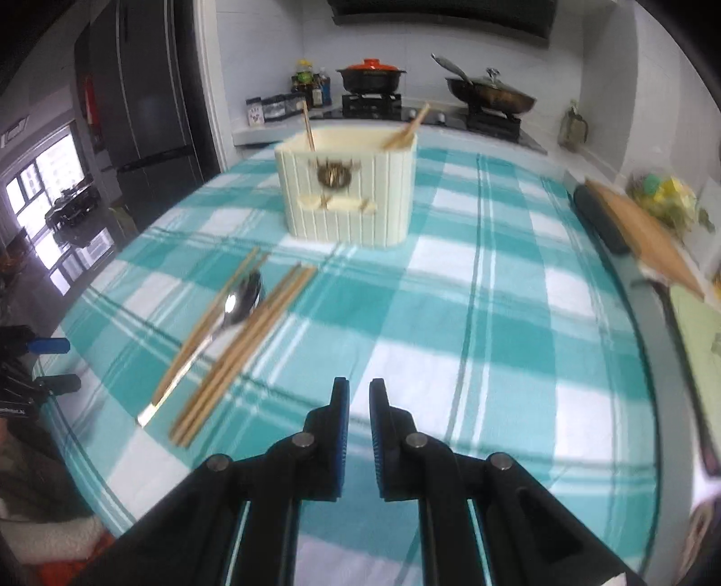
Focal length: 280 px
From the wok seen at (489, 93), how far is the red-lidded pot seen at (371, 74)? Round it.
15 inches
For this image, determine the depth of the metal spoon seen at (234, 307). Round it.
10 inches
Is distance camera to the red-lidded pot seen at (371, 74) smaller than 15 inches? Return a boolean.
False
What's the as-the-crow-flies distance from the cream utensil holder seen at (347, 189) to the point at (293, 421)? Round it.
9 inches
